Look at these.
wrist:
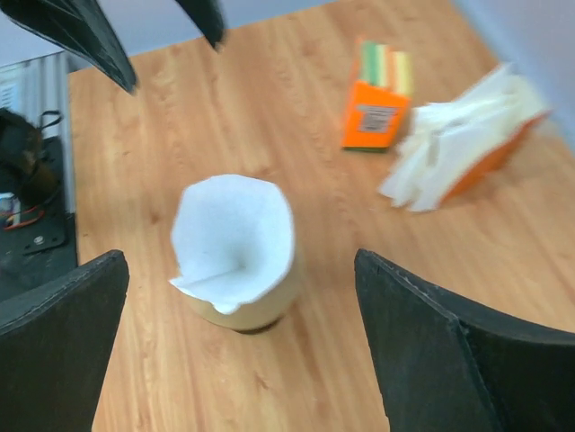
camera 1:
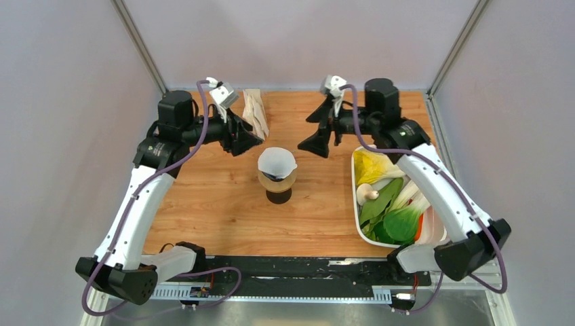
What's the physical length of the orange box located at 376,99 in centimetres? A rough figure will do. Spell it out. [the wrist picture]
fourteen centimetres
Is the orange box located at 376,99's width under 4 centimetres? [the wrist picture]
no
